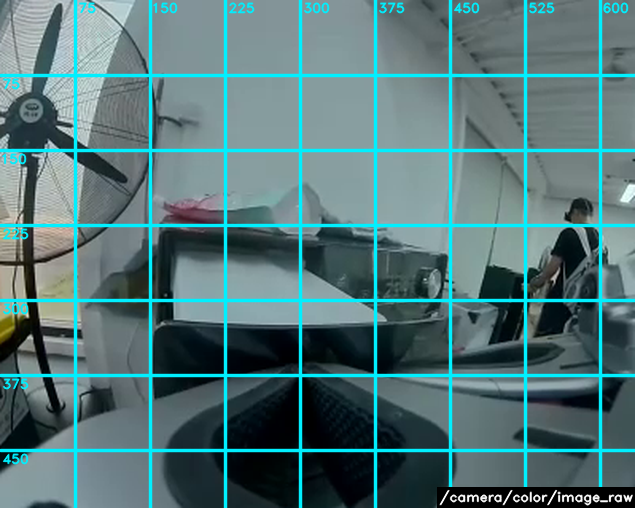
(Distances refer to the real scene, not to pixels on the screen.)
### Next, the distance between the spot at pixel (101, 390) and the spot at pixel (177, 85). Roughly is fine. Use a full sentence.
The 3D distance between the spot at pixel (101, 390) and the spot at pixel (177, 85) comes to 1.30 metres.

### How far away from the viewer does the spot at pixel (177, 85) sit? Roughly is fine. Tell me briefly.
The spot at pixel (177, 85) sits 0.71 metres from the camera.

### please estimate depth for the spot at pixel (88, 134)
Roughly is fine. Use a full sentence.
The distance between the lens and the spot at pixel (88, 134) is 0.51 metres.

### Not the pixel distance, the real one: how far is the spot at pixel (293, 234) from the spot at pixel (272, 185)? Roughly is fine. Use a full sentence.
The real-world distance between the spot at pixel (293, 234) and the spot at pixel (272, 185) is approximately 0.74 metres.

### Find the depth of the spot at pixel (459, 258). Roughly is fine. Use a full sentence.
The range from the camera to the spot at pixel (459, 258) is 2.42 metres.

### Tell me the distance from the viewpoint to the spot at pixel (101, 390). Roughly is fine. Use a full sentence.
The distance from the camera to the spot at pixel (101, 390) is 0.70 metres.

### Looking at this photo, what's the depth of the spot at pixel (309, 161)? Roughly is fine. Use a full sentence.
The image puts the spot at pixel (309, 161) at a depth of 1.09 metres.

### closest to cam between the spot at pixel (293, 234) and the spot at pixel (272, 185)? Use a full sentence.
From the camera's viewpoint, the closer of the spot at pixel (293, 234) and the spot at pixel (272, 185) is the spot at pixel (293, 234).

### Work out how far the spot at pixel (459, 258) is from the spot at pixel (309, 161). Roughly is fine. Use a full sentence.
The spot at pixel (459, 258) and the spot at pixel (309, 161) sit about 2.10 metres from each other.

